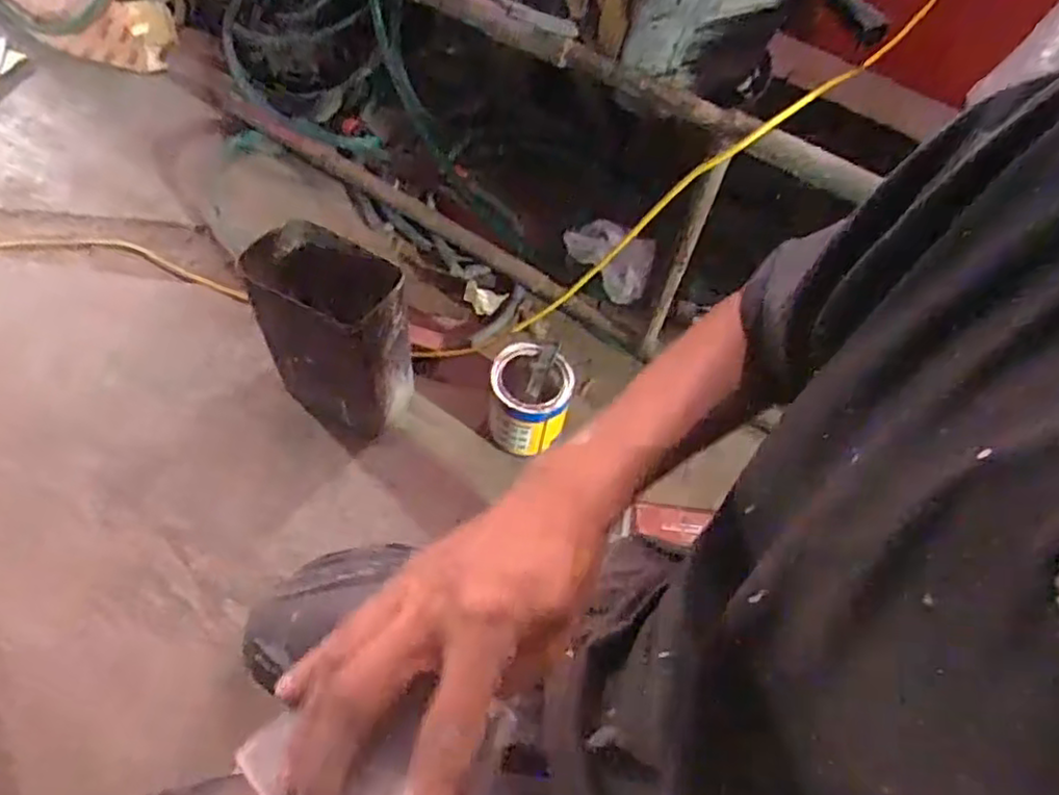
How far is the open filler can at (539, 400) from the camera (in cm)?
95.8
